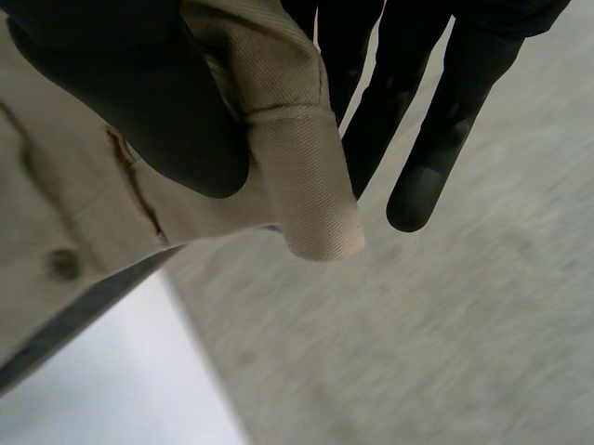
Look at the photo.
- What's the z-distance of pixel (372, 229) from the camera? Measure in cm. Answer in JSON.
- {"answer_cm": 64.0}
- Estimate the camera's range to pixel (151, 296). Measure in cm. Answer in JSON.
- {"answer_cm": 66.9}
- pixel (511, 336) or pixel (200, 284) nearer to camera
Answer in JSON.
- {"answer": "pixel (511, 336)"}
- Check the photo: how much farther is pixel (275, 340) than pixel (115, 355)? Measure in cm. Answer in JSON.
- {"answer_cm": 14.4}
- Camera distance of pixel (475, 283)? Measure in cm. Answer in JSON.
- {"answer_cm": 57.9}
